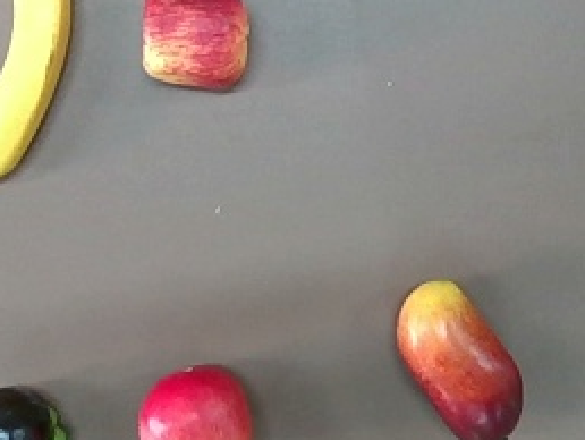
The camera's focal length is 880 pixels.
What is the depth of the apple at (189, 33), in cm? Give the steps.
Real size ≈ 6.5 cm
Edge pixels: (144, 31), (248, 36)
Apparent size = √((248 - 144)² + (36 - 31)²) = 104 px
Depth = focal length · real size / apparent size = 880 · 6.5 / 104 = 55.0 cm
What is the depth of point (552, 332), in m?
0.629
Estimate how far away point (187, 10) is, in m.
0.543
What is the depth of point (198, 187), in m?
0.618
